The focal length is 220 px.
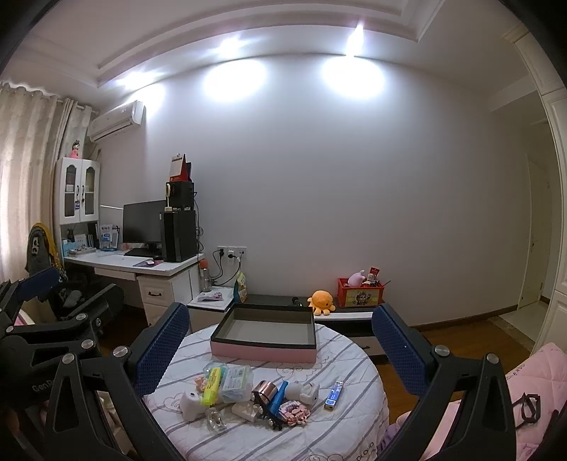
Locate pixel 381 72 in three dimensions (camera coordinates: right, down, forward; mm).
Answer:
(934, -1556, 1377)

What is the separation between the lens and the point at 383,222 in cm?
157.6

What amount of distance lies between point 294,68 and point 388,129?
0.978 meters

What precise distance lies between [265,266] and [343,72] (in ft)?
6.023

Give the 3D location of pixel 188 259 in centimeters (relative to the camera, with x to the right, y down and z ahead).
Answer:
(-67.5, 12.0, 154.1)

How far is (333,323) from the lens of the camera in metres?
1.345

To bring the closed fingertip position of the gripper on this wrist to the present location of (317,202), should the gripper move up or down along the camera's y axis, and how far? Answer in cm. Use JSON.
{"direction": "up", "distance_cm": 34.5}

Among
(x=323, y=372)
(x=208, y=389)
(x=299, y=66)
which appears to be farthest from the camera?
(x=299, y=66)

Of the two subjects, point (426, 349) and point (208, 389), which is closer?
point (426, 349)

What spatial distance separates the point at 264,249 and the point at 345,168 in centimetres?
89.1

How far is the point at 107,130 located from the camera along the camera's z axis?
5.270ft

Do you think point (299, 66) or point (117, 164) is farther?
point (117, 164)

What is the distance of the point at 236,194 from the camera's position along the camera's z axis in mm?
1669

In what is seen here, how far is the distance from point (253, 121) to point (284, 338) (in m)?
1.614

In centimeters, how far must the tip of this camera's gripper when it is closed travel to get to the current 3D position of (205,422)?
36.4

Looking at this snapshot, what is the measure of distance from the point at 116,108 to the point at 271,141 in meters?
1.814

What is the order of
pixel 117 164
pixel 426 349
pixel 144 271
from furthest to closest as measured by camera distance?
pixel 117 164
pixel 144 271
pixel 426 349

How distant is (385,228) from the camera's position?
62.24 inches

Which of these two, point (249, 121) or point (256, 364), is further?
point (249, 121)

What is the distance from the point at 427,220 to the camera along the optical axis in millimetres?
1528

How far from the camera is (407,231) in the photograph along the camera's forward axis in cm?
156.2

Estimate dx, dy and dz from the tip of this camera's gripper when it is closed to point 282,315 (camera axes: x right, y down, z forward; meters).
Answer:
(0.013, 0.209, 0.590)

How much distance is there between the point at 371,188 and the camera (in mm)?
1552

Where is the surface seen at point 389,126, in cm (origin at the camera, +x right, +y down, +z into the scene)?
(92.4, -97.5, 145.9)

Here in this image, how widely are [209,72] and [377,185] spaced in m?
1.854

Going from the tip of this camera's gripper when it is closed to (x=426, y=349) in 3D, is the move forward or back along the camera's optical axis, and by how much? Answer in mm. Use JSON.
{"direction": "back", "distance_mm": 60}

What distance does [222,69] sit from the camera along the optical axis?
1528mm
